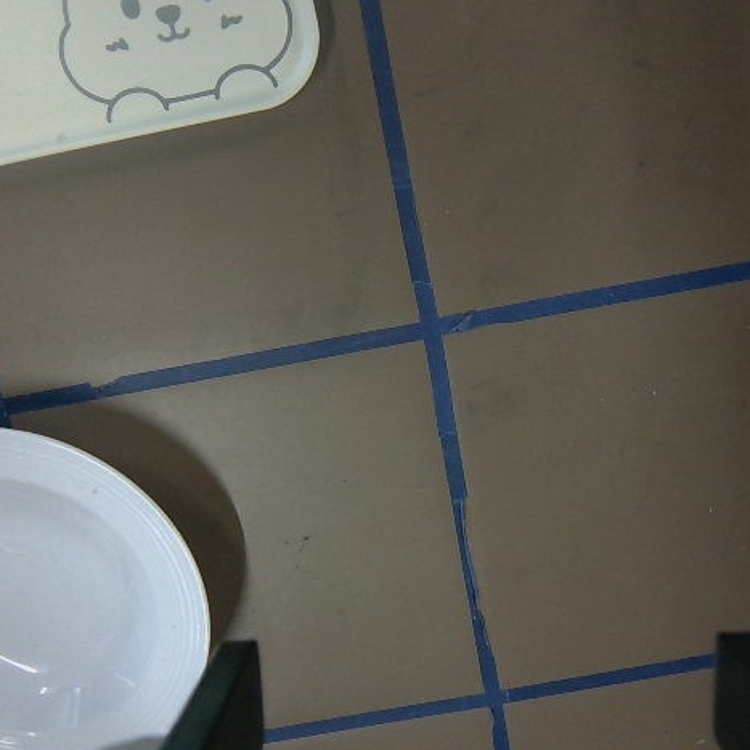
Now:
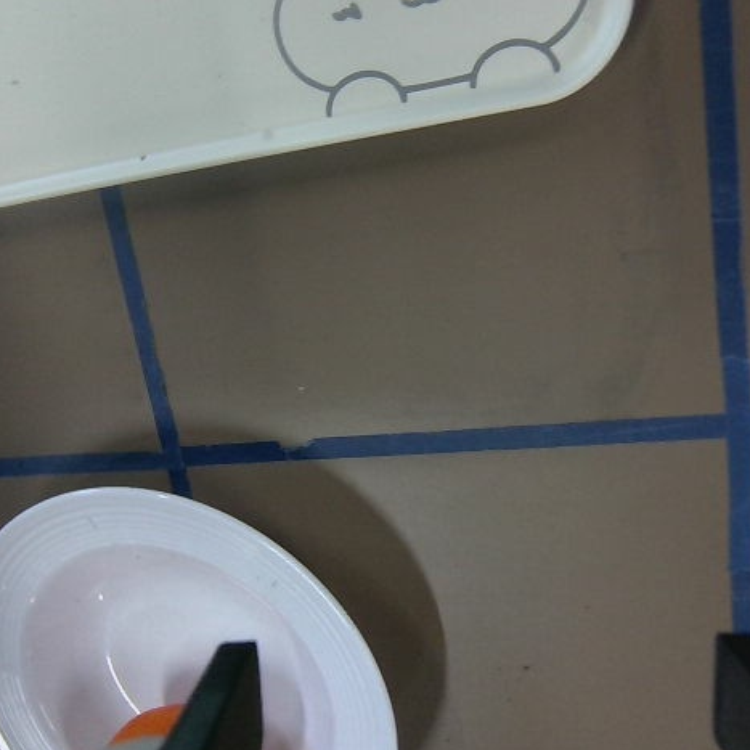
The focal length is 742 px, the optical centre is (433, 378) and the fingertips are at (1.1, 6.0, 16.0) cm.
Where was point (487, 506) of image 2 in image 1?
[262, 414]
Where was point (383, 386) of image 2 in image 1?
[171, 328]
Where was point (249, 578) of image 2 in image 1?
[72, 491]
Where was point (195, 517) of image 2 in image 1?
[21, 445]
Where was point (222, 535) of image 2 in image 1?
[45, 456]
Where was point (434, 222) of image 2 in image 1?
[198, 198]
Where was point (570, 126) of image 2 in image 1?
[289, 126]
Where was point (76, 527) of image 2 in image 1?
out of view
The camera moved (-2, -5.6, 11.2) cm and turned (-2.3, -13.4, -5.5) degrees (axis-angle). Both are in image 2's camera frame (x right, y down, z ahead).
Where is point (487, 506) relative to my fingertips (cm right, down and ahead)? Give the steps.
In image 1: (262, 414)
Lens distortion: small
Corrected for the turn = (262, 414) rotated by (2.3, 13.4, 5.5) degrees = (437, 376)
Parallax in y = 376 - 506 = -130 px
Pixels from centre = 376 - 378 = -2 px
Depth = (focal length * move down - pixels from centre * move ahead) / parallax = (742 * (-5.6) - (-2) * 11.2) / (-130) = (-4155.2 - (-22.4)) / (-130) = -4132.8 / (-130) = 31.8 cm
Right of the camera = (x - centre x) * depth / focal length = (487 - 433) * 31.8 / 742 = 2.3 cm
Down from the camera = (y - centre y) * depth / focal length = (506 - 378) * 31.8 / 742 = 5.5 cm
Offset = (right, down, depth) - fingertips = (2.3, 5.5, 31.8) - (1.1, 6.0, 16.0) = (1.2, -0.5, 15.8) cm
Between the fingers? no
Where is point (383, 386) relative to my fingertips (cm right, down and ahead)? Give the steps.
In image 1: (171, 328)
Lens distortion: small
Corrected for the turn = (171, 328) rotated by (2.3, 13.4, 5.5) degrees = (361, 286)
Parallax in y = 286 - 386 = -100 px
Pixels from centre = 286 - 378 = -92 px
Depth = (focal length * move down - pixels from centre * move ahead) / parallax = (742 * (-5.6) - (-92) * 11.2) / (-100) = (-4155.2 - (-1030.4)) / (-100) = -3124.8 / (-100) = 31.2 cm
Right of the camera = (x - centre x) * depth / focal length = (383 - 433) * 31.2 / 742 = -2.1 cm
Down from the camera = (y - centre y) * depth / focal length = (386 - 378) * 31.2 / 742 = 0.3 cm
Offset = (right, down, depth) - fingertips = (-2.1, 0.3, 31.2) - (1.1, 6.0, 16.0) = (-3.2, -5.7, 15.2) cm
Between the fingers? no
